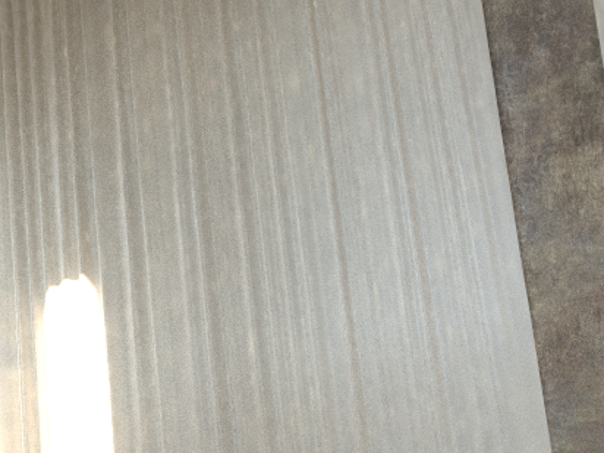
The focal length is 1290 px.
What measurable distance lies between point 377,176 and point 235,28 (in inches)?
86.6

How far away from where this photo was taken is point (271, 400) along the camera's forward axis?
11.3m

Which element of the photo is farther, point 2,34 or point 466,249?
point 2,34

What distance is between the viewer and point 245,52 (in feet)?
39.9

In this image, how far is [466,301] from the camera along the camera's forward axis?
1060 centimetres

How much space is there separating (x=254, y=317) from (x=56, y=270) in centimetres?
236

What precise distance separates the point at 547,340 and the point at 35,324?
5114 millimetres

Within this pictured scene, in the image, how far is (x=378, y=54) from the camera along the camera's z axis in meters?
11.5

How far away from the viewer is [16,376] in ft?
41.6

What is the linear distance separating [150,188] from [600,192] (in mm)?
4298

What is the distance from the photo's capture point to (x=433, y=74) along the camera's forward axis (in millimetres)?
11195

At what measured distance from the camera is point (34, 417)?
1248cm

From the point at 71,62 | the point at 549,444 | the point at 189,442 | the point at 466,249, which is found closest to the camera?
the point at 549,444

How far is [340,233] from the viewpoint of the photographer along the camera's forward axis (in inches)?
445

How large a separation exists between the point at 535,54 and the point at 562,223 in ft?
4.92

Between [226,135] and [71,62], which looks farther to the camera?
[71,62]

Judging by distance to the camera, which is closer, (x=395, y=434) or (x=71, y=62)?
(x=395, y=434)

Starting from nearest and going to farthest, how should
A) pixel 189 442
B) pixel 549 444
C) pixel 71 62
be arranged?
pixel 549 444 < pixel 189 442 < pixel 71 62

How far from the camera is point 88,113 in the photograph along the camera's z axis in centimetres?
1289

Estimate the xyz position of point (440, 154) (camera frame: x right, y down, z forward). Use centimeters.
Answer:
(118, -61, 1101)

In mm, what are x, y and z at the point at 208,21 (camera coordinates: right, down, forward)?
(-881, -1943, 12452)

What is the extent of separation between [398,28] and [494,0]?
2.87 feet

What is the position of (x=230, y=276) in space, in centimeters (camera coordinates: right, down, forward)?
(-64, 46, 1173)
